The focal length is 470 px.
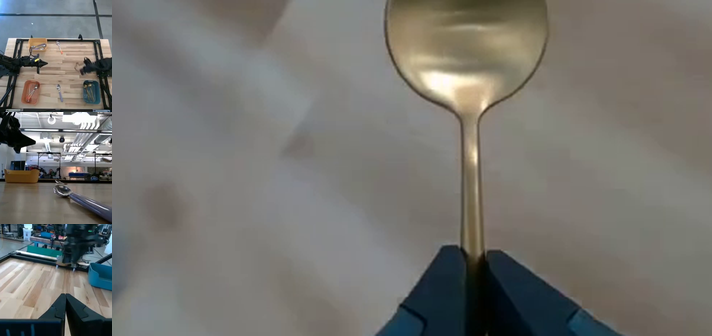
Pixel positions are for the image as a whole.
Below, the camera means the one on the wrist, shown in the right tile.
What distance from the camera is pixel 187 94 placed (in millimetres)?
296

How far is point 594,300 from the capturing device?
0.193m

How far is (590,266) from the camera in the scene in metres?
0.195

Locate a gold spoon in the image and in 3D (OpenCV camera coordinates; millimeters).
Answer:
(466,22), at (14, -36, 118)

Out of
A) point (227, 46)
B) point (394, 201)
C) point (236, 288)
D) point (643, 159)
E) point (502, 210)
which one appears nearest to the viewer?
point (643, 159)

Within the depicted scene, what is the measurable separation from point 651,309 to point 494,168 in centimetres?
9.0

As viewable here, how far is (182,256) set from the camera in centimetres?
28.2

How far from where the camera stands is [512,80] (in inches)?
4.55

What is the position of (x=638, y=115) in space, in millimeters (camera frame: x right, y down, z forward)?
(98, -23, 196)

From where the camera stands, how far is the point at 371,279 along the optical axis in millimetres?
233

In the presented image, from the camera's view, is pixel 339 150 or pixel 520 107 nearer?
pixel 520 107

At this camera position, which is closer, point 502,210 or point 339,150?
point 502,210

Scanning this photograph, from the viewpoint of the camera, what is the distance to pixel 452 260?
0.094 m

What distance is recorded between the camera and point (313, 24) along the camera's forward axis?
0.267m

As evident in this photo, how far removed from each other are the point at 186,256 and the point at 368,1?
0.180 meters

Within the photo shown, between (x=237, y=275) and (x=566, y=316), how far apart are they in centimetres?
23.3

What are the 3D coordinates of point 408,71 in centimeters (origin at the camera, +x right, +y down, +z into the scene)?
(-0.1, -2.4, 11.7)

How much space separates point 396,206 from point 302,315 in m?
0.077
